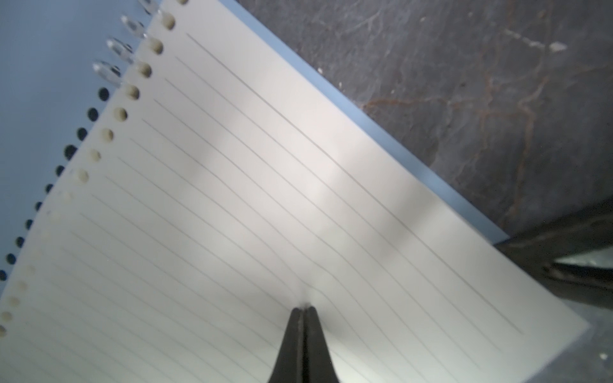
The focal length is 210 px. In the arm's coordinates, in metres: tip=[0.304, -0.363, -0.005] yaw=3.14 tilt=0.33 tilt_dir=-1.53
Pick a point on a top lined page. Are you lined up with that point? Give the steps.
Top lined page: at (298, 166)
Going straight down, the gripper lands at: (304, 313)
Error right in the image ≈ -0.002 m
Error up in the image ≈ 0.062 m
Image right, in the arm's axes = (cos(yaw), sin(yaw)) = (cos(3.14), sin(3.14)) = (-1.000, 0.002)
Image up, in the arm's axes = (-sin(yaw), cos(yaw)) = (-0.002, -1.000)
Move = error right · image right + error up · image up = -0.002 · (-1.000, 0.002) + 0.062 · (-0.002, -1.000) = (0.002, -0.062) m
New position = tip + move = (0.304, -0.363) + (0.002, -0.062) = (0.306, -0.425) m
Distance to move = √(0.002² + (-0.062)²) = 0.062 m
Lined up (within 0.02 m)? 0.062 ≥ 0.02, so no
